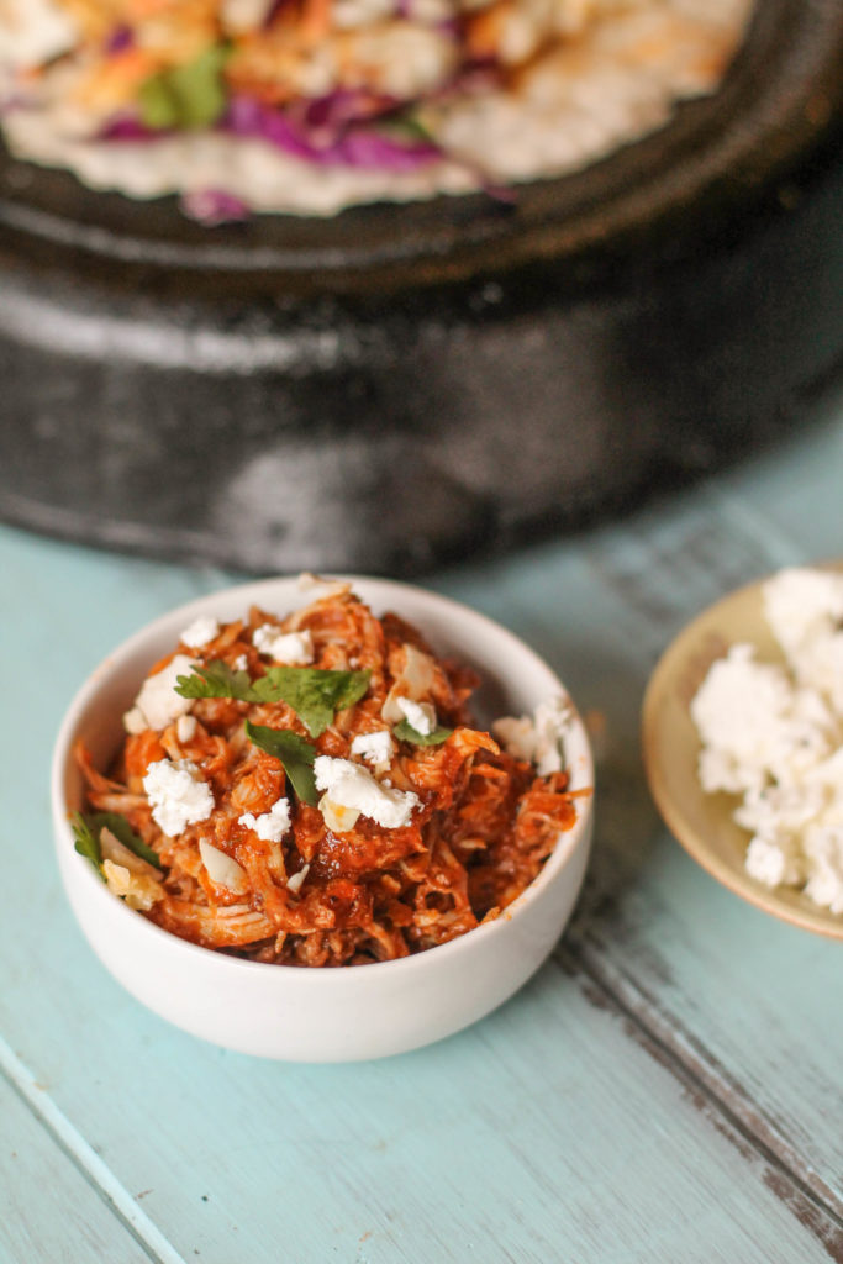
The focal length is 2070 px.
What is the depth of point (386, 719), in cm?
39.3
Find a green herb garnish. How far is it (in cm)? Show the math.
Location: (282, 688)
Edge pixels: (178, 680), (361, 695)
Apparent span = √((361 − 178)² + (695 − 680)²) = 184 px
Physical span ≈ 3.5 cm
Distance = focal length × physical span ÷ apparent span = 2070 × 3.5 ÷ 184 = 39.4 cm
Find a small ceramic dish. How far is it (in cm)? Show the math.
Location: (336, 991)
Edge pixels: (67, 889), (586, 847)
Apparent span = √((586 − 67)² + (889 − 847)²) = 521 px
Physical span ≈ 9.8 cm
Distance = focal length × physical span ÷ apparent span = 2070 × 9.8 ÷ 521 = 38.9 cm
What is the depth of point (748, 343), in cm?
50.8
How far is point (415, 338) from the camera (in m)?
0.46
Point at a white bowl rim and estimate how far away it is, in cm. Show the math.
Location: (305, 972)
Edge pixels: (54, 759), (589, 821)
Apparent span = √((589 − 54)² + (821 − 759)²) = 539 px
Physical span ≈ 10.2 cm
Distance = focal length × physical span ÷ apparent span = 2070 × 10.2 ÷ 539 = 39.2 cm
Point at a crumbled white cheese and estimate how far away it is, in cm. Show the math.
Location: (363, 793)
Edge pixels: (314, 767), (410, 817)
Apparent span = √((410 − 314)² + (817 − 767)²) = 108 px
Physical span ≈ 2.0 cm
Distance = focal length × physical span ÷ apparent span = 2070 × 2.0 ÷ 108 = 38.3 cm
